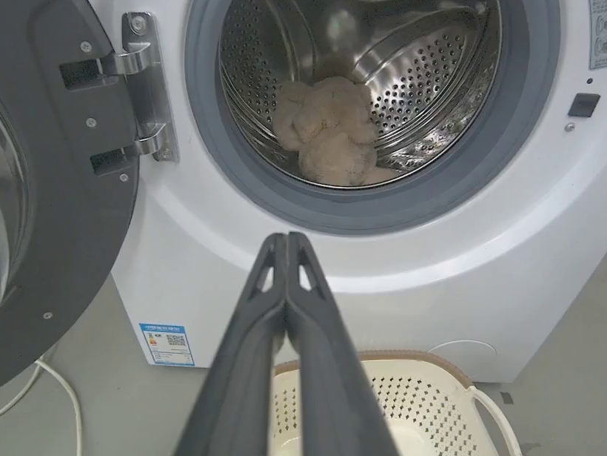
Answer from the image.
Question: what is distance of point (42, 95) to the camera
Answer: Roughly 25.6 centimetres.

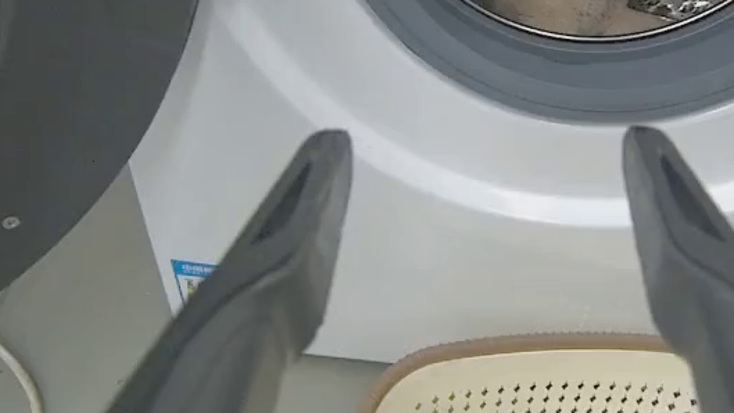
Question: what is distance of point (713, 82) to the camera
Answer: Roughly 39.3 centimetres.

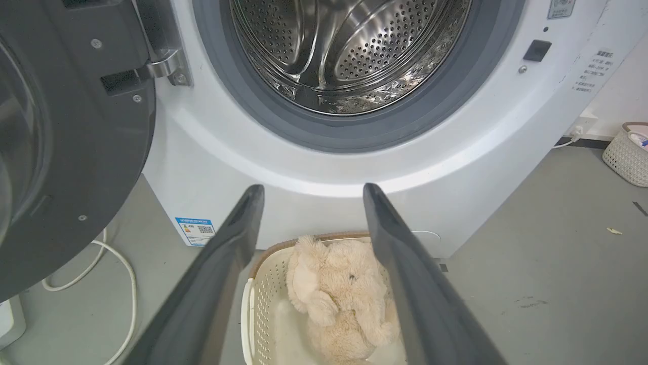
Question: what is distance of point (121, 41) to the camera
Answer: Roughly 21.4 centimetres.

